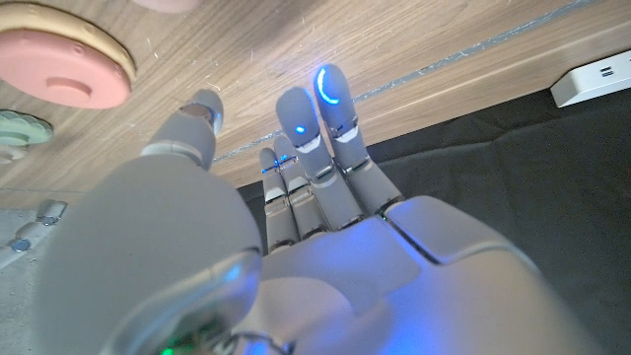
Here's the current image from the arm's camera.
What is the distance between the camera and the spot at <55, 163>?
403mm.
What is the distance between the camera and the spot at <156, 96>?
281mm.
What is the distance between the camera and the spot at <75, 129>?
320mm.
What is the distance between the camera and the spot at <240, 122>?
379mm.
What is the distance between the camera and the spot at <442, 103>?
435mm.
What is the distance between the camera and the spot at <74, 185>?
529mm.
